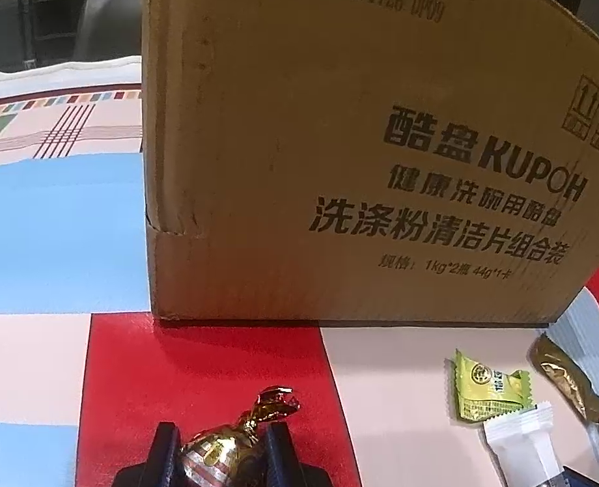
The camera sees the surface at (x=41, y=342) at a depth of 130 mm.
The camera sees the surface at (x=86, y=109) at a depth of 328 mm.
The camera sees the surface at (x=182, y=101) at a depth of 97 mm.
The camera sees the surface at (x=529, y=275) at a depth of 172 mm.
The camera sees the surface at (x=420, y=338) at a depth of 180 mm.
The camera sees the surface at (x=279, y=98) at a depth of 103 mm.
